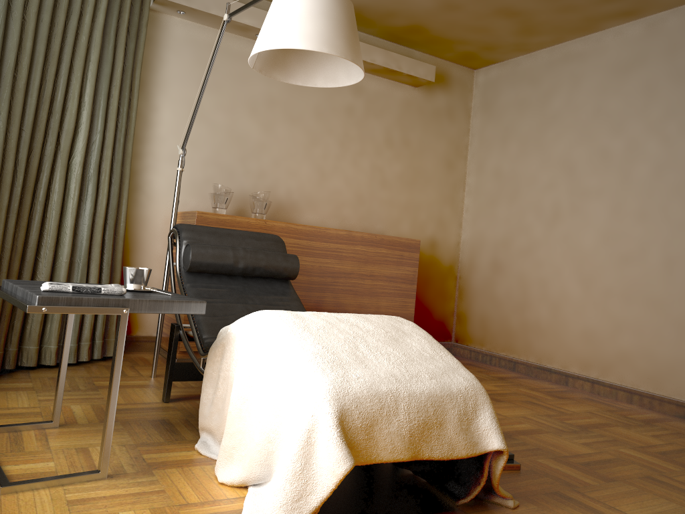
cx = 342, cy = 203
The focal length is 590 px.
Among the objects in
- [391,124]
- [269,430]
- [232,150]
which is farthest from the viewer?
[391,124]

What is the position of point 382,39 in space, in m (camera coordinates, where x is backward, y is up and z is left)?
(-4.73, 1.31, -0.32)

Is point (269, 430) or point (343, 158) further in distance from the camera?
point (343, 158)

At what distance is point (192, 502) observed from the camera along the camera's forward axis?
5.30 ft

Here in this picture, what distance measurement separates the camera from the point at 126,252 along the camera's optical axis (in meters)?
3.68

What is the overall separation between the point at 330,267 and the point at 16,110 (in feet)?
6.73

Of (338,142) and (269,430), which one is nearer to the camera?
(269,430)

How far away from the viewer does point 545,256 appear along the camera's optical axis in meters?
4.31

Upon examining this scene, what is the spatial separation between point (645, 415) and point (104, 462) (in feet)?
9.61

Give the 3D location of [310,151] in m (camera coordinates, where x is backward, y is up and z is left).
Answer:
(-4.36, 0.39, 0.24)

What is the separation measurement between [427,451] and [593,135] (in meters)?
3.14

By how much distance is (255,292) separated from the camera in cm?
281

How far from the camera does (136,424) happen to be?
2246mm

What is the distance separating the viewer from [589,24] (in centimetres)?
407

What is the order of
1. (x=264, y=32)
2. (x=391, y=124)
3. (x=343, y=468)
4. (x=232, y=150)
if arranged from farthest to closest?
(x=391, y=124)
(x=232, y=150)
(x=264, y=32)
(x=343, y=468)

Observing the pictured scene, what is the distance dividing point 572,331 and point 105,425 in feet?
10.6

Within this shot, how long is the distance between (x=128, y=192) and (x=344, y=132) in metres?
1.72

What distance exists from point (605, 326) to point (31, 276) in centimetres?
339

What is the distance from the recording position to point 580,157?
4.17m

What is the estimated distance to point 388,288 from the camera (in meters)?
4.15

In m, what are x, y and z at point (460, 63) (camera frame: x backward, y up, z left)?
(-5.10, 1.21, -1.02)

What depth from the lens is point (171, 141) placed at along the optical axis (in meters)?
3.84

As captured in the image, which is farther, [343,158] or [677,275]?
[343,158]
